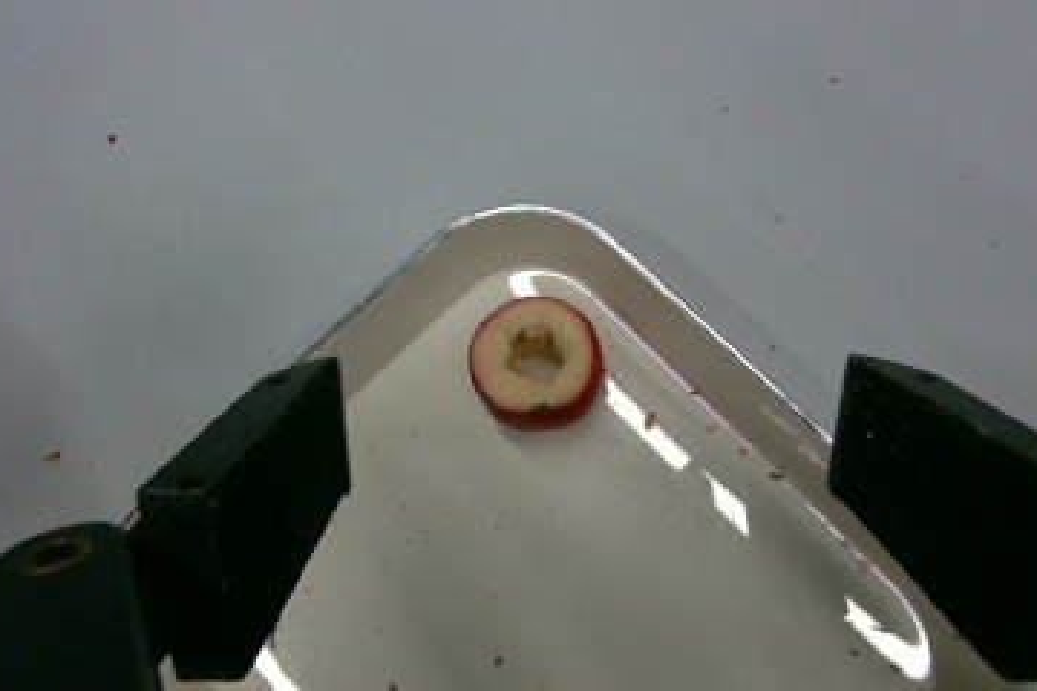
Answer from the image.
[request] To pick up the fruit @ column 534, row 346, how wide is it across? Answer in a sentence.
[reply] I'd put it at 0.028 m.
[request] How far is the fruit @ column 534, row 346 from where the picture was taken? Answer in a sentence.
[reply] The depth is 0.139 m.
